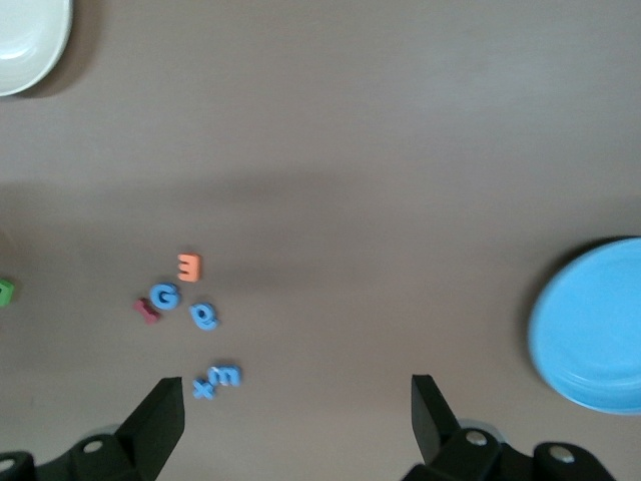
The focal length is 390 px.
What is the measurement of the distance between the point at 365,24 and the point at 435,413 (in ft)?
1.171

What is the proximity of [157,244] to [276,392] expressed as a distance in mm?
231

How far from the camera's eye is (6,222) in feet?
1.503

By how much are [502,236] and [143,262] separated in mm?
402

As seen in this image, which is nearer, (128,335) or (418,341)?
(418,341)

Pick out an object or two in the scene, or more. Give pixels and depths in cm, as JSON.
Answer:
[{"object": "blue plate", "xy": [590, 327], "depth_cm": 41.6}]

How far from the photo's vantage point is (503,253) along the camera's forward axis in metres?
0.409

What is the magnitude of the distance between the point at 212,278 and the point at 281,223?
10.6cm

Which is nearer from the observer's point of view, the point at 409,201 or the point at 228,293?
the point at 409,201

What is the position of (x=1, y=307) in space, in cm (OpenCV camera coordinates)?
(-41.1, 8.3, 49.1)

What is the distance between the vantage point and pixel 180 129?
0.408 metres

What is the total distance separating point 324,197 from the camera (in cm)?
41.2

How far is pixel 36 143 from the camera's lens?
0.428m

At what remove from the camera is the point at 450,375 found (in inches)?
17.81

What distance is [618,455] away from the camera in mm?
458

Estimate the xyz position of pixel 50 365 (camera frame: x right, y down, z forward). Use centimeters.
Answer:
(-36.0, 16.3, 50.7)

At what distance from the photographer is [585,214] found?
390 millimetres

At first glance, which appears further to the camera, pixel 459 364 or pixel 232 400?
pixel 232 400
